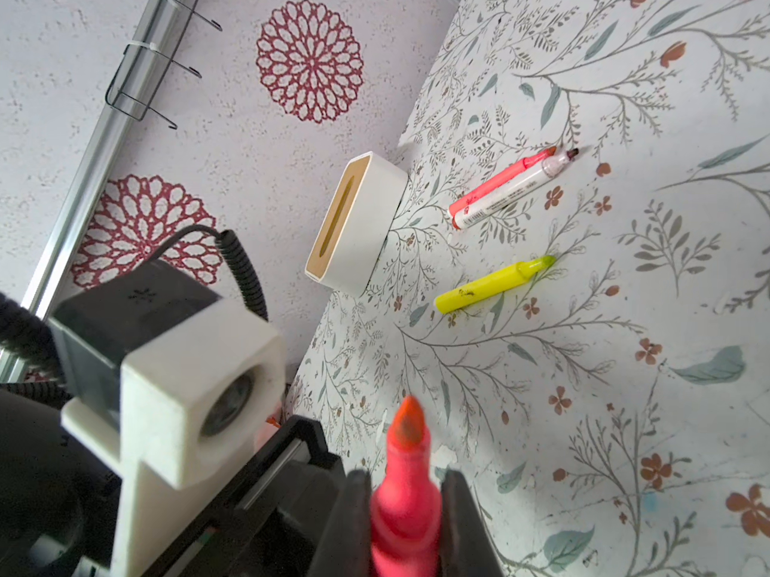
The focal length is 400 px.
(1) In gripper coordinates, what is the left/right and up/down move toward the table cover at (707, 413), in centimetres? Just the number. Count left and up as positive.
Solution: [-12.6, -3.9]
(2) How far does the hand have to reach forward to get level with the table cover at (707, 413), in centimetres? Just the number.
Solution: 6.0
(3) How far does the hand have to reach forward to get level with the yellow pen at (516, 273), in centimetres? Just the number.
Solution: 18.5
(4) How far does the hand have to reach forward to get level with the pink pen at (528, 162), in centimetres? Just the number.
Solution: 25.4
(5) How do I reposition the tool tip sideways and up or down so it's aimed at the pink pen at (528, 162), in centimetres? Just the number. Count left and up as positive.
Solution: [-9.9, 1.3]
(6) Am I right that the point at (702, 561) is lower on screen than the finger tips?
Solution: yes
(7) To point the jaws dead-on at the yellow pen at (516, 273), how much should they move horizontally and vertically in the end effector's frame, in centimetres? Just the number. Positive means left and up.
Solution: [-7.9, -4.3]
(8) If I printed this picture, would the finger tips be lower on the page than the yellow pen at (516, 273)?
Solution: yes
